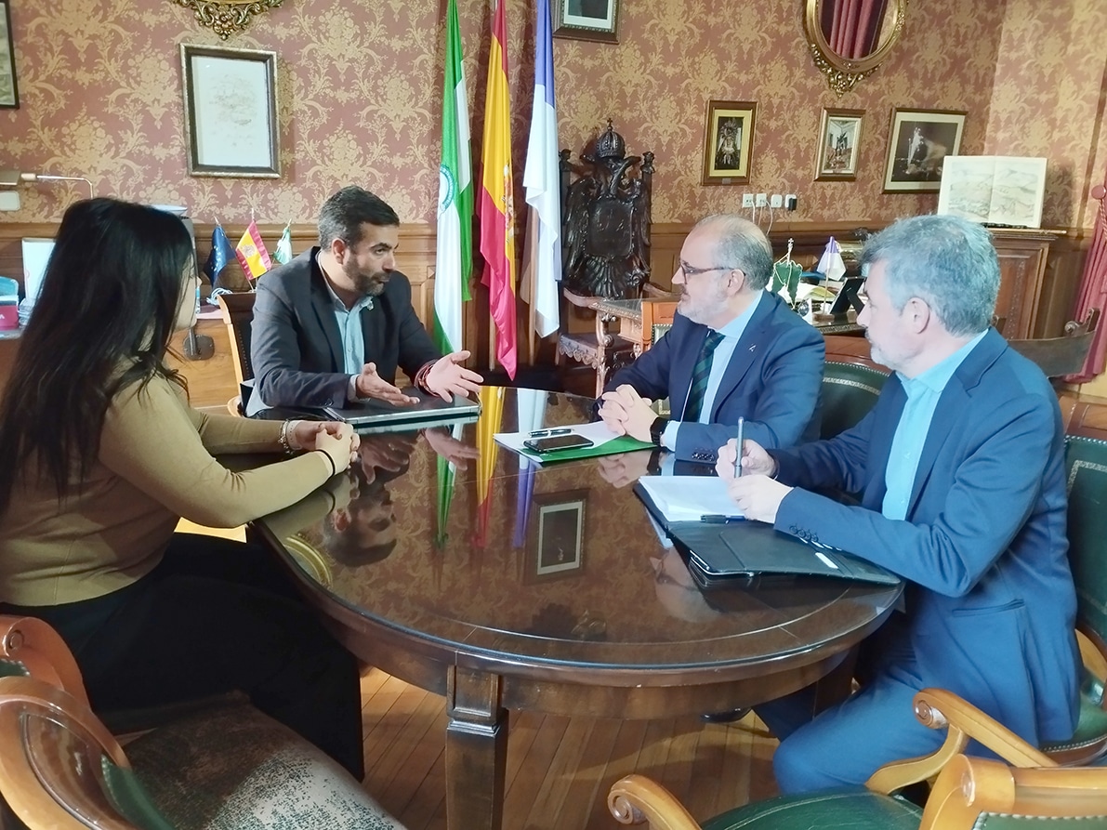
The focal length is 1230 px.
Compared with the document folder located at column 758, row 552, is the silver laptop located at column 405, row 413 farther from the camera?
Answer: yes
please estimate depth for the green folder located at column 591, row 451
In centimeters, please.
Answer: 247.7
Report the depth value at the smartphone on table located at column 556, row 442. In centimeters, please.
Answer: 249.8
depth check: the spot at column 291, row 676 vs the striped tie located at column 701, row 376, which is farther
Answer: striped tie located at column 701, row 376
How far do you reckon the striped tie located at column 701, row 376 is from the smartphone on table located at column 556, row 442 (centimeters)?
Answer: 43.8
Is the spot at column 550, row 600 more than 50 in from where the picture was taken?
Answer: yes
